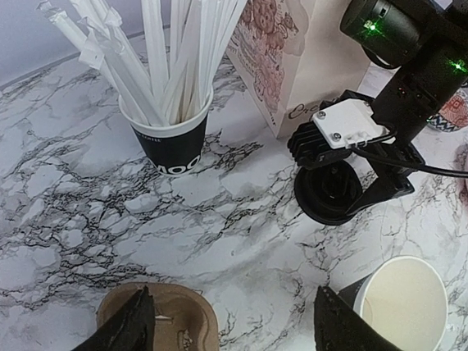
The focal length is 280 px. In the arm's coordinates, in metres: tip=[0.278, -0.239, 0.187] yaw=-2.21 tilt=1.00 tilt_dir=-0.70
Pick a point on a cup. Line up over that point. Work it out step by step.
Cup: at (400, 299)
Spot straight below the gripper: (217, 312)
Gap right in the picture ≈ 0.155 m
Gap up in the picture ≈ -0.007 m, after correcting for the viewing angle (in raw pixels, the point is above the landing spot)
Picture right, in the arm's axes = (cos(yaw), sin(yaw)) = (cos(-2.21), sin(-2.21)) = (-0.597, -0.803)
Picture up, in the arm's axes = (-sin(yaw), cos(yaw)) = (0.803, -0.597)
Move = gap right × picture right + gap up × picture up = 0.155 × (-0.597, -0.803) + (-0.007) × (0.803, -0.597) = (-0.098, -0.120) m
Goal = tip + move = (0.278, -0.239) + (-0.098, -0.120) = (0.180, -0.359) m
Length of the move = √((-0.098)² + (-0.120)²) = 0.155 m
Lined up before the move (within 0.02 m)? 0.155 ≥ 0.02, so no
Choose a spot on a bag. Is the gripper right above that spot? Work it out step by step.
Bag: at (288, 51)
Spot straight below the gripper: (217, 312)
Gap right in the picture ≈ 0.063 m
Gap up in the picture ≈ 0.225 m
Picture right, in the arm's axes = (cos(yaw), sin(yaw)) = (cos(-2.21), sin(-2.21)) = (-0.597, -0.803)
Picture up, in the arm's axes = (-sin(yaw), cos(yaw)) = (0.803, -0.597)
Move = gap right × picture right + gap up × picture up = 0.063 × (-0.597, -0.803) + 0.225 × (0.803, -0.597) = (0.143, -0.185) m
Goal = tip + move = (0.278, -0.239) + (0.143, -0.185) = (0.421, -0.424) m
Length of the move = √(0.143² + (-0.185)²) = 0.234 m
Lined up (within 0.02 m)? 0.234 ≥ 0.02, so no
